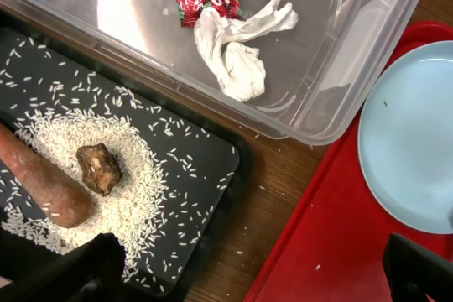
Which way should I jog the tool to line it up with the shallow black rectangular tray at (228, 155), left or right?
left
Quick check: fingertips to the shallow black rectangular tray at (228, 155), along the approach axis, how far (m)? Just the number.
0.161
